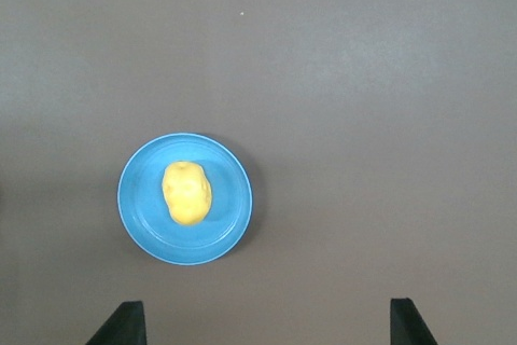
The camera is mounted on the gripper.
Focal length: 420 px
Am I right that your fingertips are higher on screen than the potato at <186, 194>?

No.

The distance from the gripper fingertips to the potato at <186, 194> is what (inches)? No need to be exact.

Looks like 17 in.

